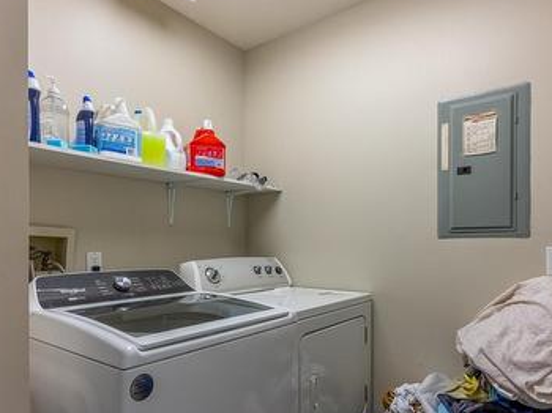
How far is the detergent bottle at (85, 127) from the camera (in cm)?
173.2
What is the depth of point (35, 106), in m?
1.522
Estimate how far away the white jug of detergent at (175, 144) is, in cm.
206.9
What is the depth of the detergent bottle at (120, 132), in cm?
177.1
